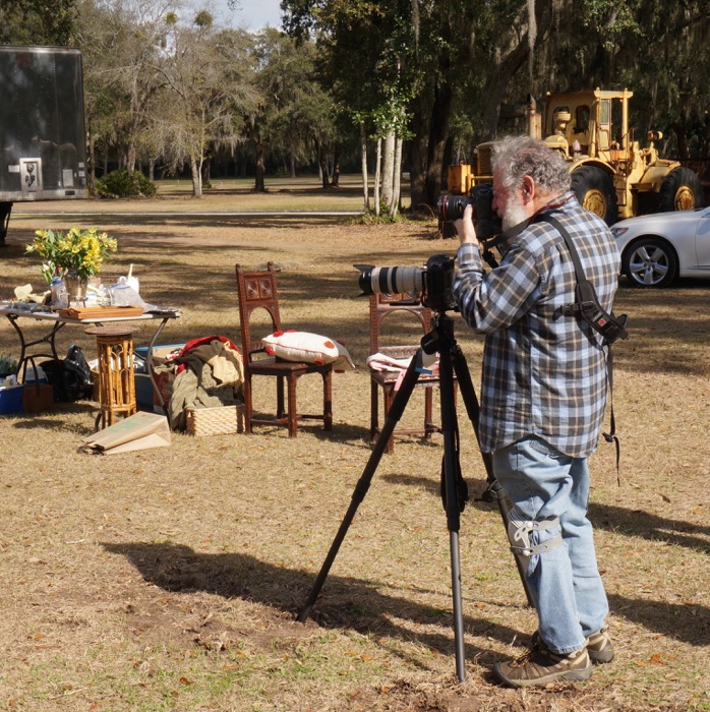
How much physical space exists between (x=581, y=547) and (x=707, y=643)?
84 cm

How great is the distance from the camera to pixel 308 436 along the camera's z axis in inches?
304

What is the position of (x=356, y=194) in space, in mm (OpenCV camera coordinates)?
(73, -7716, 53812)

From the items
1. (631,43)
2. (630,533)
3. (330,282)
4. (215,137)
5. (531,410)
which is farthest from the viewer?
(215,137)

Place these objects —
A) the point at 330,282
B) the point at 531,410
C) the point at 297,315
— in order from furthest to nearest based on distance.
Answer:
1. the point at 330,282
2. the point at 297,315
3. the point at 531,410

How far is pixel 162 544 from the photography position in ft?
18.2

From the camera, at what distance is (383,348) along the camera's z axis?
24.4ft

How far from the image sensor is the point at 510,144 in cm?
353

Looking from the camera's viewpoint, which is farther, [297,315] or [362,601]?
[297,315]

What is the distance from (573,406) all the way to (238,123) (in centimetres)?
5749

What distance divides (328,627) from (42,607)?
4.06 ft

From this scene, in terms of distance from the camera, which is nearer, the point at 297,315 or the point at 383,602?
the point at 383,602

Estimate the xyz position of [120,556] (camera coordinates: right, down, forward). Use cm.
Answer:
(-112, 96, 536)

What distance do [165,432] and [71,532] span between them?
1.77 metres

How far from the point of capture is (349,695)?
386 centimetres

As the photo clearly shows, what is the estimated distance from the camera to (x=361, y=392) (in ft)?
30.2

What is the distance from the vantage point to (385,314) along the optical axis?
24.5 ft

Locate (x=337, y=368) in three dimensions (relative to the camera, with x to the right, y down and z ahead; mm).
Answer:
(-123, 88, 7738)

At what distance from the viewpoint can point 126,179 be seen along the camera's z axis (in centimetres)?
5434

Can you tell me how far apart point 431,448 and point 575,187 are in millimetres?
12273

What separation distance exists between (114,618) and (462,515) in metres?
2.04

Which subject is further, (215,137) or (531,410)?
(215,137)

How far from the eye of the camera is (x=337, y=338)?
1175cm
